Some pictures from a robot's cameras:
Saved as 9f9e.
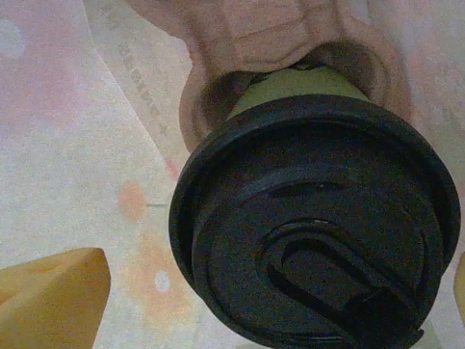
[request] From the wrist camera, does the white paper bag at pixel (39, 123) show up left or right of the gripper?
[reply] Left, no doubt.
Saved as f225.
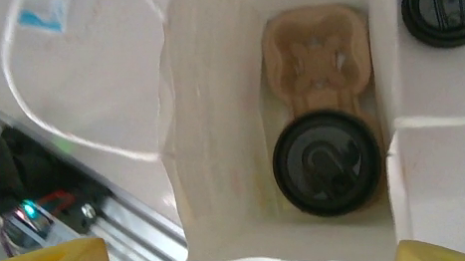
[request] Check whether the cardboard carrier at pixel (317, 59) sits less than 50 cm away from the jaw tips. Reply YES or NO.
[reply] YES.
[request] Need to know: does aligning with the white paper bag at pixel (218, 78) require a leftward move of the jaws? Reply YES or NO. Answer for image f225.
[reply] YES.
